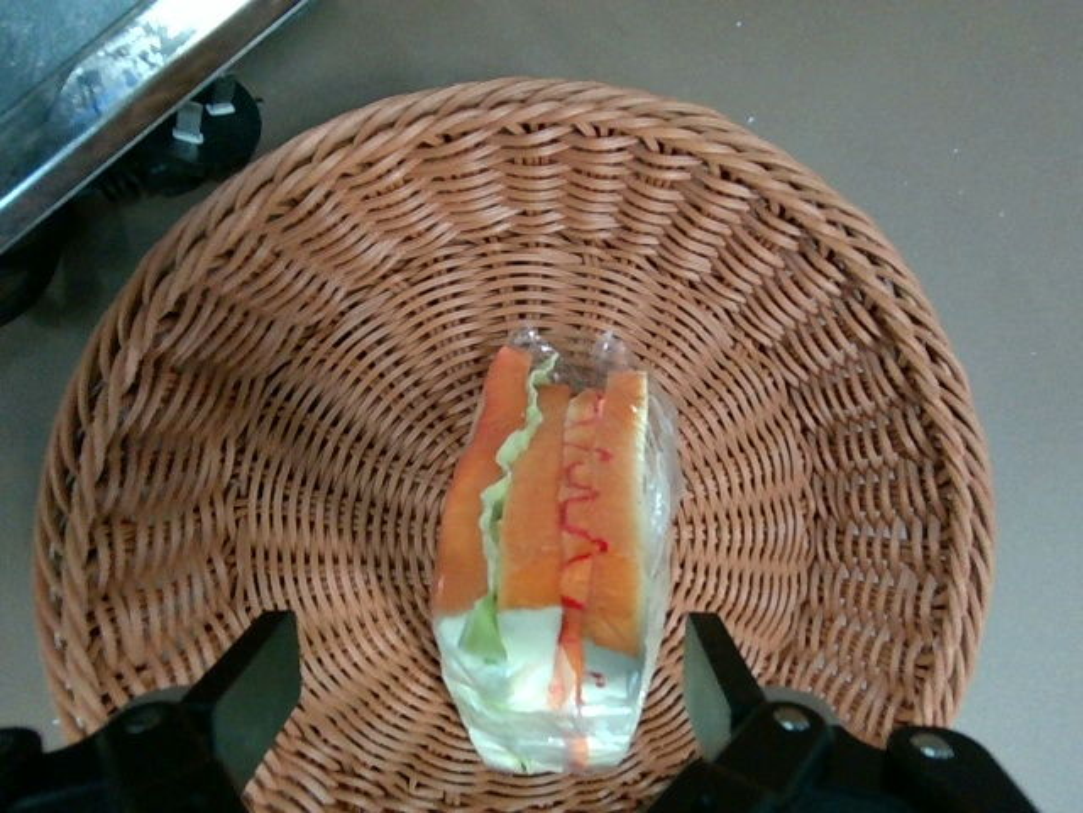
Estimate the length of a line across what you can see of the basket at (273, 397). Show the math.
Physical size: about 28.0 cm
Edges: (51, 445), (984, 445)
Apparent size = 984 - 51 = 933 px
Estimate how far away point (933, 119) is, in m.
0.263
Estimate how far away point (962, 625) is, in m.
0.210
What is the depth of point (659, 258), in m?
0.238
